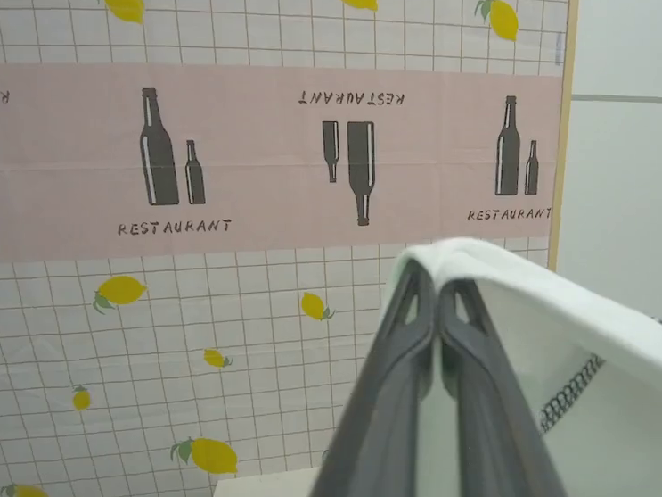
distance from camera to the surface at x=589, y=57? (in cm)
That's 87.0 centimetres.
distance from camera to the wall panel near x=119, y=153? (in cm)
That's 75.4 centimetres.
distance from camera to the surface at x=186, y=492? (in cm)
That's 94.3 centimetres.
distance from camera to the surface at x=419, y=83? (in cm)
That's 73.1 centimetres.
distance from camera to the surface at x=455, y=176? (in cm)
That's 77.7 centimetres.
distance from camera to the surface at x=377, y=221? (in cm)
That's 79.8 centimetres.
